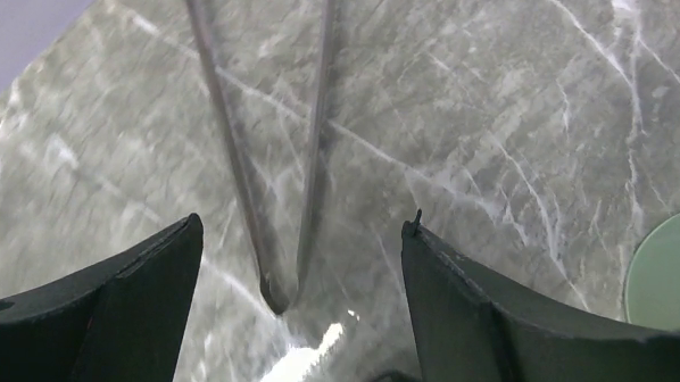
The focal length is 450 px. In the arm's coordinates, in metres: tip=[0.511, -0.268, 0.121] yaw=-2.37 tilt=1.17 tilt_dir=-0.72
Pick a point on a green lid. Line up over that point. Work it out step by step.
Green lid: at (654, 285)
Going straight down, the gripper lands at: (339, 261)
Gap right in the picture ≈ 0.154 m
Gap up in the picture ≈ -0.013 m
Picture right, in the arm's axes = (cos(yaw), sin(yaw)) = (cos(-2.37), sin(-2.37)) = (-0.717, -0.697)
Picture up, in the arm's axes = (-sin(yaw), cos(yaw)) = (0.697, -0.717)
Move = gap right * picture right + gap up * picture up = 0.154 * (-0.717, -0.697) + (-0.013) * (0.697, -0.717) = (-0.119, -0.098) m
Goal = tip + move = (0.511, -0.268) + (-0.119, -0.098) = (0.392, -0.366) m
Length of the move = sqrt((-0.119)^2 + (-0.098)^2) = 0.154 m
Lined up already (within 0.02 m)? 0.154 >= 0.02, so no
